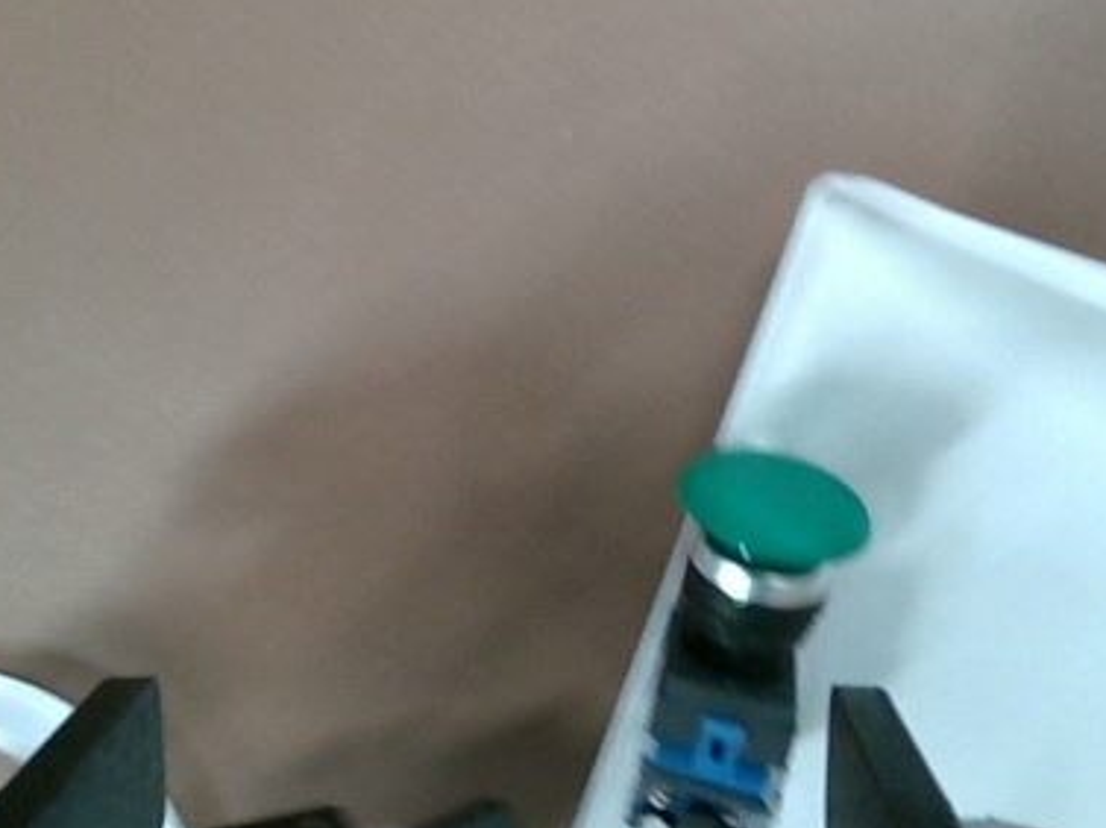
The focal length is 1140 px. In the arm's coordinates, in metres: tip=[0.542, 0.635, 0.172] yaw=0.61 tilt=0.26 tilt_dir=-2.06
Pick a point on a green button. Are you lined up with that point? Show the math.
Green button: at (770, 509)
Spot straight below the gripper: (673, 369)
Offset right in the picture ≈ 0.033 m
Offset up in the picture ≈ 0.002 m
Picture right, in the arm's axes = (cos(yaw), sin(yaw)) = (cos(0.61), sin(0.61)) = (0.820, 0.573)
Picture up, in the arm's axes = (-sin(yaw), cos(yaw)) = (-0.573, 0.820)
Move = offset right × picture right + offset up × picture up = 0.033 × (0.820, 0.573) + 0.002 × (-0.573, 0.820) = (0.026, 0.021) m
New position = tip + move = (0.542, 0.635) + (0.026, 0.021) = (0.568, 0.656) m
Length of the move = √(0.026² + 0.021²) = 0.033 m
Lined up (within 0.02 m)? 0.033 ≥ 0.02, so no
